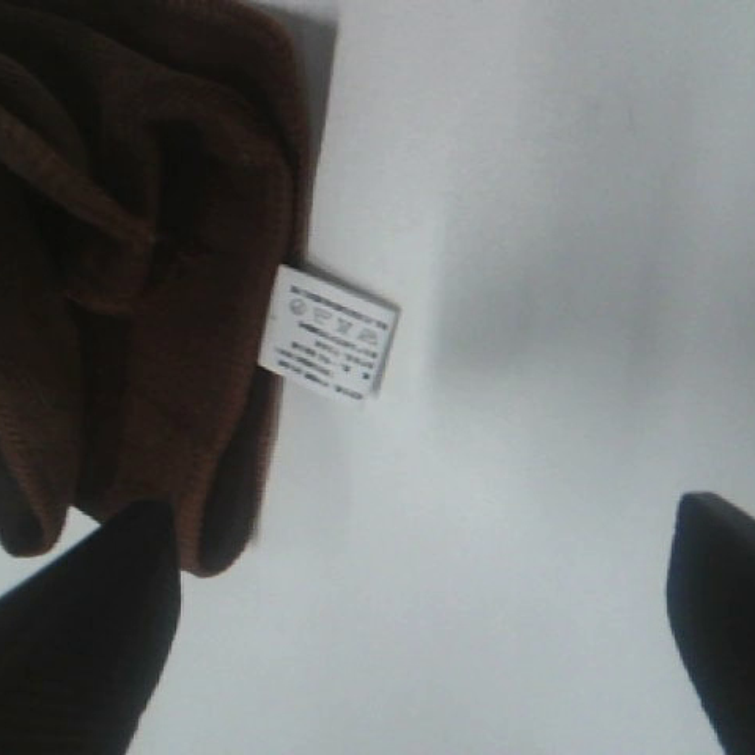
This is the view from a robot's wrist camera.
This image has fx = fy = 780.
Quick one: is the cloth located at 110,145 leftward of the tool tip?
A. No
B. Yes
B
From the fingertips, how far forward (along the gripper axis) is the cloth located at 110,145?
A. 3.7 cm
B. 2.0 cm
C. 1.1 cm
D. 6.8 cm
D
